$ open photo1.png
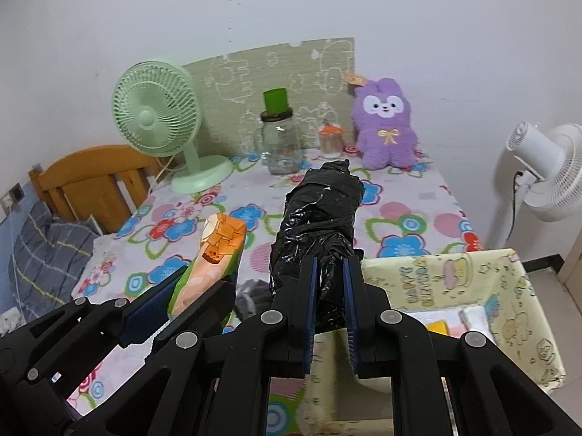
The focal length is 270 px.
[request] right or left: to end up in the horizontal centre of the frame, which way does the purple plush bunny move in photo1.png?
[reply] left
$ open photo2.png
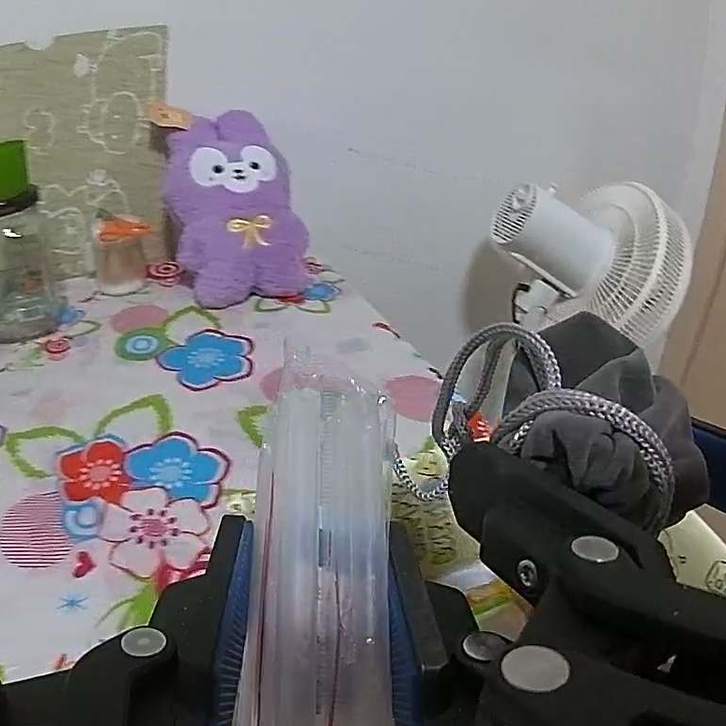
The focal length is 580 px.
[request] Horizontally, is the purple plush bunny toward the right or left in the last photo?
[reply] left
